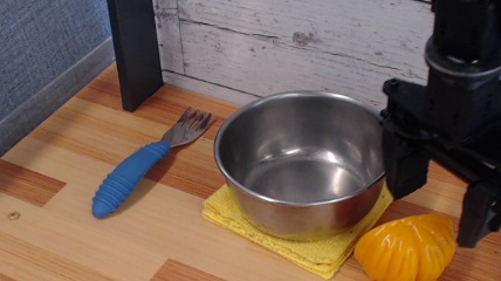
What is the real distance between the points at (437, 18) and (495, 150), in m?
0.074
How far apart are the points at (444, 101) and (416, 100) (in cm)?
3.5
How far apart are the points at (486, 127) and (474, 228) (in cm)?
5.4
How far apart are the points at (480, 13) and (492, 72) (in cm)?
3.0
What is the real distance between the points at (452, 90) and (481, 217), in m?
0.069
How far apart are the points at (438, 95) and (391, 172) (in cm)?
7.3
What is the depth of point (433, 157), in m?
0.393
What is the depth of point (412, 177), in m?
0.428
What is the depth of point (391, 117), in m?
0.401
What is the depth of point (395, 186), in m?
0.424
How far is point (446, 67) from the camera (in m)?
0.330
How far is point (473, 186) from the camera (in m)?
0.364
